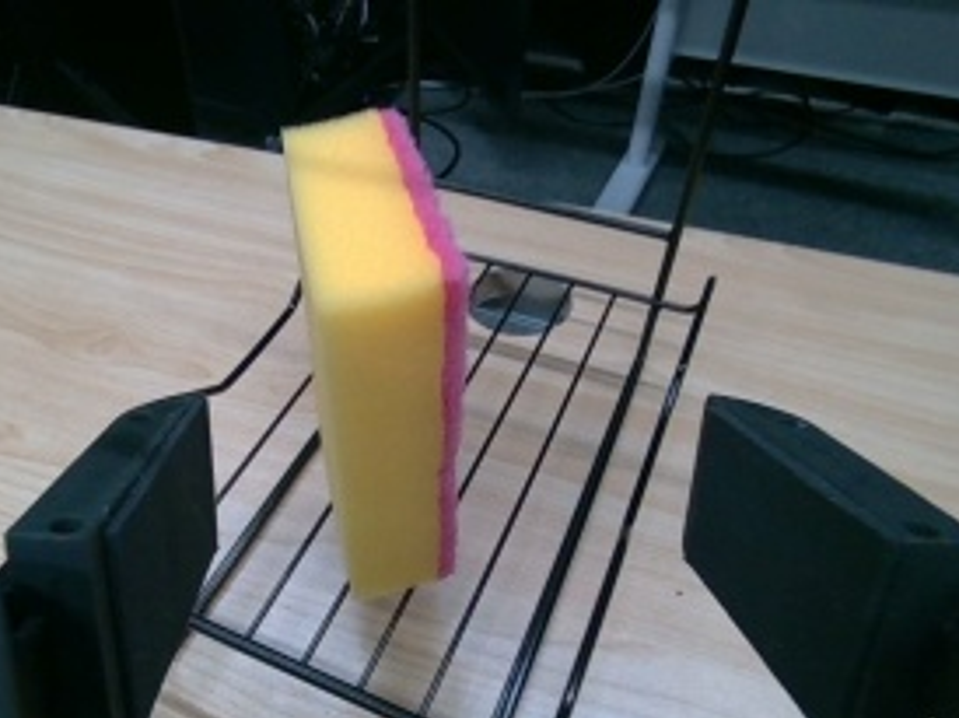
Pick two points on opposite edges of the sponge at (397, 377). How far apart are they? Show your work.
True span ≈ 12.3 cm
Edge pixels: (364, 114), (423, 580)
Span in pixels = √((423 − 364)² + (580 − 114)²) = 470 px
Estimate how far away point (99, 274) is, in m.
0.391
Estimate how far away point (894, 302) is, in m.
0.344
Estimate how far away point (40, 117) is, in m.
0.518
